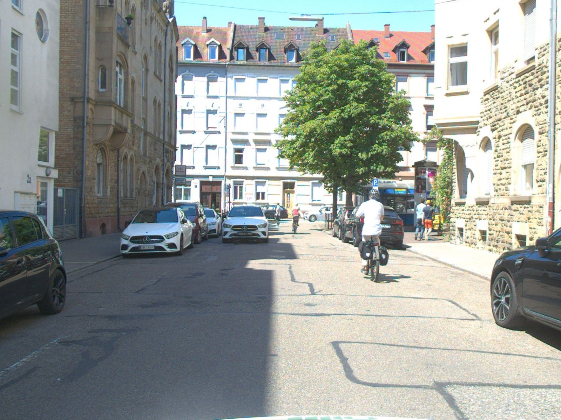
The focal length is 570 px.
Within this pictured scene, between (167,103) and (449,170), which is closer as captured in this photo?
(449,170)

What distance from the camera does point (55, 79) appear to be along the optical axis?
19534 millimetres

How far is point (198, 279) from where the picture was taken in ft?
37.7

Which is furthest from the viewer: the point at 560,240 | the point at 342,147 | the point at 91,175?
the point at 342,147

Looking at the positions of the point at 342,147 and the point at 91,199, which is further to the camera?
the point at 342,147

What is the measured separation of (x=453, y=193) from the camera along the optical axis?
927 inches

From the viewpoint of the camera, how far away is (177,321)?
737 cm

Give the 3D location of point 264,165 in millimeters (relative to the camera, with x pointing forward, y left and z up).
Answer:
(60669, 1724, 4607)

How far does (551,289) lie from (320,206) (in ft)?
178

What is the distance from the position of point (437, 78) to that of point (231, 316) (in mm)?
16511

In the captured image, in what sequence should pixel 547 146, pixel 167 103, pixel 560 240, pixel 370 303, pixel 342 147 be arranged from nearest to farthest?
1. pixel 560 240
2. pixel 370 303
3. pixel 547 146
4. pixel 342 147
5. pixel 167 103

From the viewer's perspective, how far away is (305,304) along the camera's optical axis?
857 cm

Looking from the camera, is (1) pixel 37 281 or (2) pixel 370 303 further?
(2) pixel 370 303

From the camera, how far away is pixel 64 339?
6625 mm

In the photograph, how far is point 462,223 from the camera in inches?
873

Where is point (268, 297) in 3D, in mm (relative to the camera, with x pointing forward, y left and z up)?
(9242, 199, -1366)

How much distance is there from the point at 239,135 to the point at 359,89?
3085cm

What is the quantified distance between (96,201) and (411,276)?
52.1ft

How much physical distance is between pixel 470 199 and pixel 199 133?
42763mm

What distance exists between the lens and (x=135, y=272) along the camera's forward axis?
12.8 metres

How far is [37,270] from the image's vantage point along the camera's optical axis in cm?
768

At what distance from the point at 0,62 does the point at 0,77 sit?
1.26ft

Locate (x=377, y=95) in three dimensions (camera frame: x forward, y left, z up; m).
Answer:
(31.86, -5.51, 6.22)
